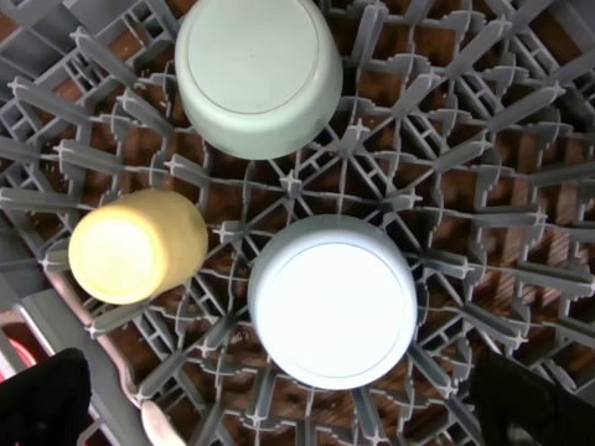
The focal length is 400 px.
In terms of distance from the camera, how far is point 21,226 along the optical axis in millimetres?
328

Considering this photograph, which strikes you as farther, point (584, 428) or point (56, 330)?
point (56, 330)

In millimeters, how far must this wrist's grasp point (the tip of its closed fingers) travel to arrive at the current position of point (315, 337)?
151

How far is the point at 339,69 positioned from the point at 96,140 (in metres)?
0.213

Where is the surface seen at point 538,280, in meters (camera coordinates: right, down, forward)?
(0.169, 0.041, 0.288)

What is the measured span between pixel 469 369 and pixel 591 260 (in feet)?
0.452

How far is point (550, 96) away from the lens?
24.3cm

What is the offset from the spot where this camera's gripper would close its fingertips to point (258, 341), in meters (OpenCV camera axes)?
(-0.029, 0.065, 0.241)

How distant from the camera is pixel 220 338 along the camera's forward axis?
26.1cm

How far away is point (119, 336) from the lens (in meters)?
0.336

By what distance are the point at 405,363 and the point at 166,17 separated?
1.116 ft

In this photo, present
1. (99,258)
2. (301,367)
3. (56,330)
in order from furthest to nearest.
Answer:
(56,330) > (301,367) > (99,258)

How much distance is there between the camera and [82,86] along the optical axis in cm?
32.7

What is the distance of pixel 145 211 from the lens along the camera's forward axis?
0.745 feet

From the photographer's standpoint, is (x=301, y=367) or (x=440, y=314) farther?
(x=440, y=314)

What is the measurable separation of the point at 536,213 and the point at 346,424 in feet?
0.718

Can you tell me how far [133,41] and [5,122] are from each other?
127 millimetres

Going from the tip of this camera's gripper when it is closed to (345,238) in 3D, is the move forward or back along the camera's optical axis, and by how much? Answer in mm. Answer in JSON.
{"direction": "forward", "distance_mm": 149}

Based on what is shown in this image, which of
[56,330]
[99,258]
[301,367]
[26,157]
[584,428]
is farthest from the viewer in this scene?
[26,157]

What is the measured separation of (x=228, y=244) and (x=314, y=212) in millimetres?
74

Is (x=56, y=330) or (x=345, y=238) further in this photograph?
(x=56, y=330)

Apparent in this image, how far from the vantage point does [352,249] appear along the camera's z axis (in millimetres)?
242

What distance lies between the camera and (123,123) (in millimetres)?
323

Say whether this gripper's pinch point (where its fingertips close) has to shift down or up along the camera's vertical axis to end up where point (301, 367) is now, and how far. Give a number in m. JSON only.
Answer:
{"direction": "down", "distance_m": 0.052}

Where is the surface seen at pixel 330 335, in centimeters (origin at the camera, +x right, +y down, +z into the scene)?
(1.9, 6.7, 24.1)

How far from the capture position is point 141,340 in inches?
13.37

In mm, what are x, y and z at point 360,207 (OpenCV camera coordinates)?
(49, -12, 322)
